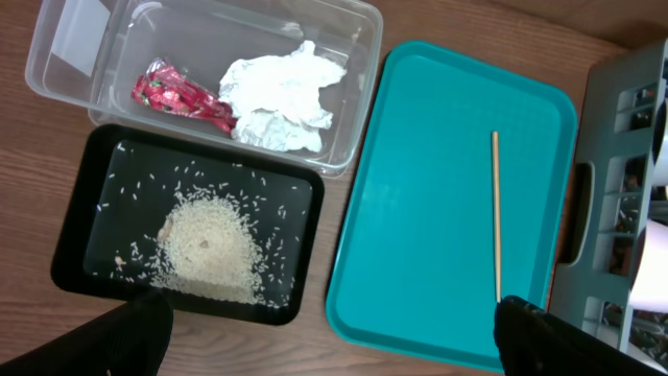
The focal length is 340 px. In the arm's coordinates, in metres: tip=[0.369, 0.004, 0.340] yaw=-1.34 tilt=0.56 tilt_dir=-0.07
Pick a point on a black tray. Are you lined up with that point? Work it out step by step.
Black tray: at (102, 228)
Where the gripper would land: (284, 236)
Offset right in the picture ~ -0.216 m
Offset up in the picture ~ 0.009 m
Picture right, in the arm's axes = (cos(yaw), sin(yaw)) = (cos(-1.34), sin(-1.34)) = (0.229, -0.973)
Picture up, in the arm's axes = (-sin(yaw), cos(yaw)) = (0.973, 0.229)
Move = offset right * picture right + offset up * picture up = -0.216 * (0.229, -0.973) + 0.009 * (0.973, 0.229) = (-0.041, 0.212) m
Goal = tip + move = (0.369, 0.004) + (-0.041, 0.212) = (0.328, 0.216) m
Distance to move = sqrt((-0.041)**2 + 0.212**2) = 0.216 m
Lined up (within 0.02 m)? 0.216 >= 0.02, so no
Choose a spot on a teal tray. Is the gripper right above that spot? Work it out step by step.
Teal tray: at (411, 304)
Where the gripper would land: (284, 236)
Offset right in the picture ~ 0.172 m
Offset up in the picture ~ -0.092 m
Picture right, in the arm's axes = (cos(yaw), sin(yaw)) = (cos(-1.34), sin(-1.34)) = (0.229, -0.973)
Picture up, in the arm's axes = (-sin(yaw), cos(yaw)) = (0.973, 0.229)
Move = offset right * picture right + offset up * picture up = 0.172 * (0.229, -0.973) + (-0.092) * (0.973, 0.229) = (-0.050, -0.188) m
Goal = tip + move = (0.369, 0.004) + (-0.050, -0.188) = (0.319, -0.184) m
Distance to move = sqrt((-0.050)**2 + (-0.188)**2) = 0.195 m
Lined up (within 0.02 m)? 0.195 >= 0.02, so no
